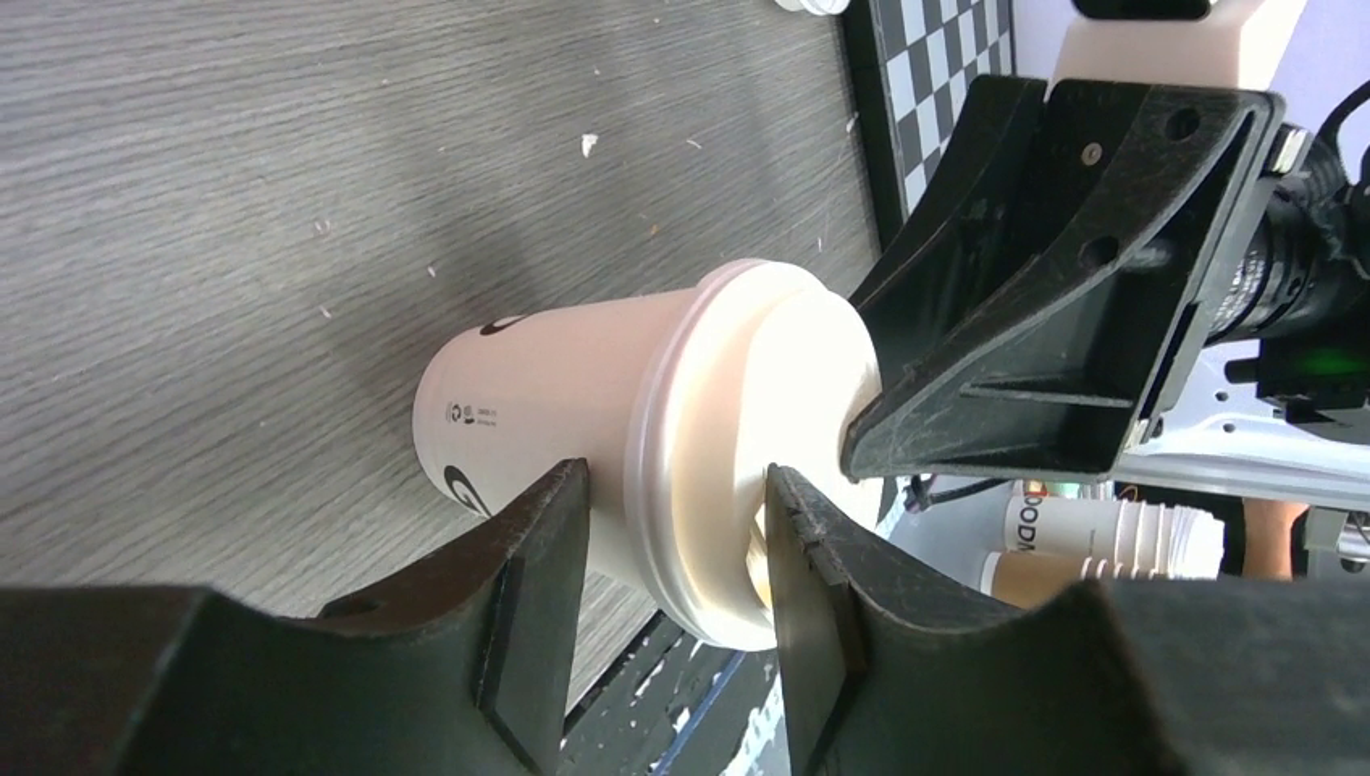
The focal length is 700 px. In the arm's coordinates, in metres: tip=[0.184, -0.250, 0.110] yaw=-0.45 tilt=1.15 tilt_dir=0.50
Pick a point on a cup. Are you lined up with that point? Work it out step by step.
Cup: at (701, 383)
Where the gripper would land if lowered vertically: (466, 450)
Offset right in the image ≈ -0.004 m
Offset up in the image ≈ 0.020 m
Image right, in the arm's axes = (cos(yaw), sin(yaw)) = (cos(-0.45), sin(-0.45)) = (0.900, -0.435)
Image up, in the arm's axes = (-sin(yaw), cos(yaw)) = (0.435, 0.900)
Move = offset right * image right + offset up * image up = -0.004 * (0.900, -0.435) + 0.020 * (0.435, 0.900) = (0.005, 0.020) m
New position = tip + move = (0.184, -0.250) + (0.005, 0.020) = (0.189, -0.230) m
Distance to move = sqrt(0.005^2 + 0.020^2) = 0.021 m
Lined up (within 0.02 m)? 0.021 >= 0.02, so no
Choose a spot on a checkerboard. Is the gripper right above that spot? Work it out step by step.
Checkerboard: at (934, 41)
Where the gripper would land if lowered vertically: (466, 450)
Offset right in the image ≈ 0.364 m
Offset up in the image ≈ 0.244 m
Image right, in the arm's axes = (cos(yaw), sin(yaw)) = (cos(-0.45), sin(-0.45)) = (0.900, -0.435)
Image up, in the arm's axes = (-sin(yaw), cos(yaw)) = (0.435, 0.900)
Move = offset right * image right + offset up * image up = 0.364 * (0.900, -0.435) + 0.244 * (0.435, 0.900) = (0.434, 0.061) m
New position = tip + move = (0.184, -0.250) + (0.434, 0.061) = (0.618, -0.189) m
Distance to move = sqrt(0.434^2 + 0.061^2) = 0.438 m
Lined up (within 0.02 m)? 0.438 >= 0.02, so no
